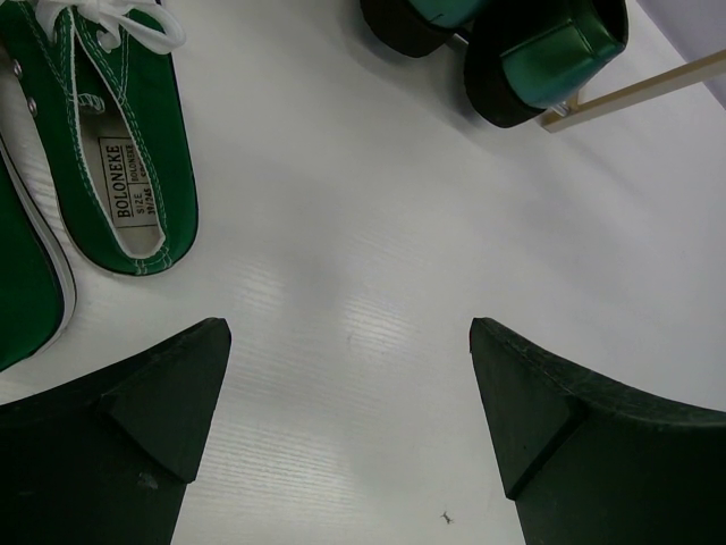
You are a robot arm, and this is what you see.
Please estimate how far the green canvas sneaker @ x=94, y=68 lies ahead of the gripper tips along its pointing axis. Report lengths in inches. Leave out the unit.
4.7
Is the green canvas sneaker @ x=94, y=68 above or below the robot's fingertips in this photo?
above
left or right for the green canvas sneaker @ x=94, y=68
left
